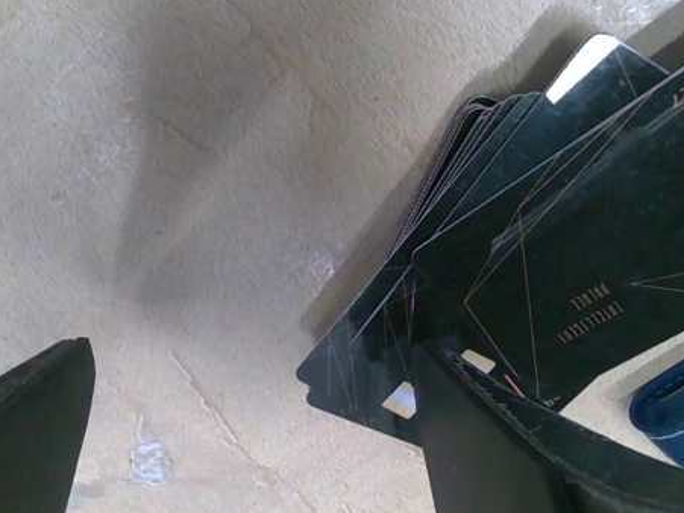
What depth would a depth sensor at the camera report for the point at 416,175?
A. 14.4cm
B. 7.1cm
A
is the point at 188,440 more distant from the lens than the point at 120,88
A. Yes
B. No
A
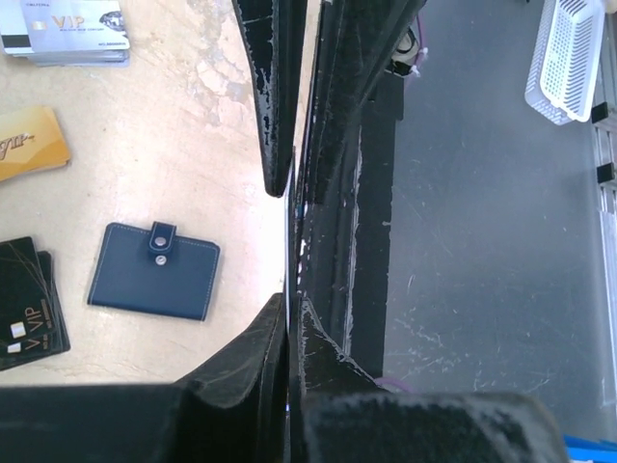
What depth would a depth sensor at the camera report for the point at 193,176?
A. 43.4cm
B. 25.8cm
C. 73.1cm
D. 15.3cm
A
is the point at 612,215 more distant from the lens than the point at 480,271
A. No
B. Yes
B
